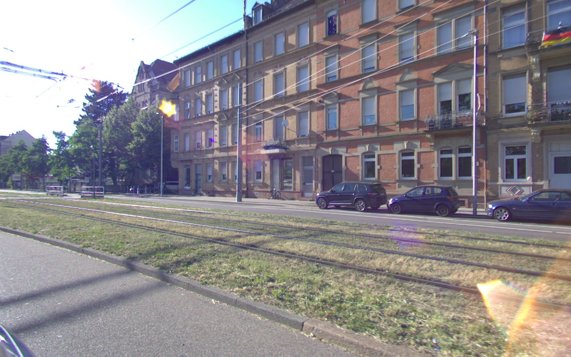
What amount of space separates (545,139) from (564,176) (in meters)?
2.15

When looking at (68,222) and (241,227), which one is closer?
(241,227)

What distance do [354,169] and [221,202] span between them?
39.2 ft

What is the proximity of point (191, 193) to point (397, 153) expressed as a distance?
978 inches

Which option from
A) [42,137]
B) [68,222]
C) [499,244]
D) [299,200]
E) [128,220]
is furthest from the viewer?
[42,137]

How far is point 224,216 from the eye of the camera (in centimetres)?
1397

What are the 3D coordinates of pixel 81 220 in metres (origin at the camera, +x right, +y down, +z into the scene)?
(-7.46, 1.50, 12.39)

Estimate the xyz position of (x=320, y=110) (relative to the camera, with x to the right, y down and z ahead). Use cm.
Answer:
(282, -526, 2704)

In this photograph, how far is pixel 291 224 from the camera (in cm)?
1135

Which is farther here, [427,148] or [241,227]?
[427,148]

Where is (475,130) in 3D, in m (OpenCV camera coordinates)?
(9.30, -2.29, 16.67)

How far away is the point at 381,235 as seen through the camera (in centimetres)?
870

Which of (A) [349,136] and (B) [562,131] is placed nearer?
(B) [562,131]

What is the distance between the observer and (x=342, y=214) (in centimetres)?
1843

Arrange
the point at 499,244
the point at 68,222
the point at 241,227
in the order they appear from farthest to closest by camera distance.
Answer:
the point at 68,222 → the point at 241,227 → the point at 499,244

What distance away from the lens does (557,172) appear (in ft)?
58.5

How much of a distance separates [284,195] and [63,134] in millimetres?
46708

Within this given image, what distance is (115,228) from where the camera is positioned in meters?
10.1

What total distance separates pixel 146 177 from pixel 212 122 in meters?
34.2

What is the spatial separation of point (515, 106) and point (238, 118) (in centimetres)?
2017

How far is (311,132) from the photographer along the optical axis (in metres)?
27.7

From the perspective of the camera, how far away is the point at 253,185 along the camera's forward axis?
106 feet

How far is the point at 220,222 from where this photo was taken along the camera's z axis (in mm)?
12077
